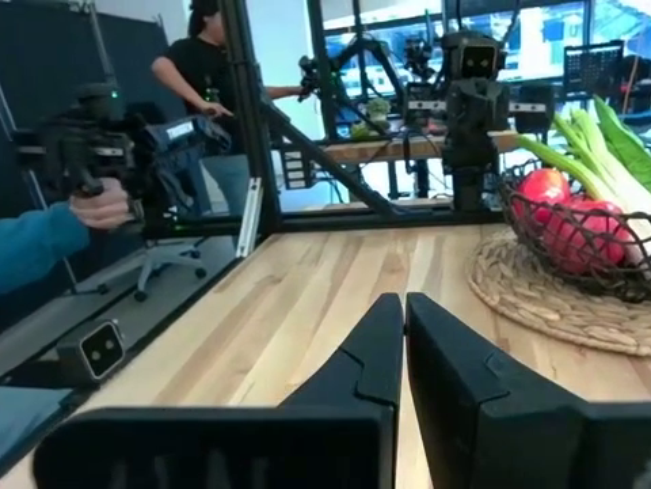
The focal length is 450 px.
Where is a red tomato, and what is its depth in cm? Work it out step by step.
Pixel: (583, 249)
Opposite edges: (546, 245), (622, 225)
Size in the image = sqrt((622 - 546)^2 + (245 - 225)^2) = 79 px
True size: about 7.8 cm
Depth = focal length * true size / size in the image = 450 * 7.8 / 79 = 44.4 cm
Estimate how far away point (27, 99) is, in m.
2.306
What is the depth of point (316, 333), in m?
0.464
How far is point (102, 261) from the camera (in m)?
3.135
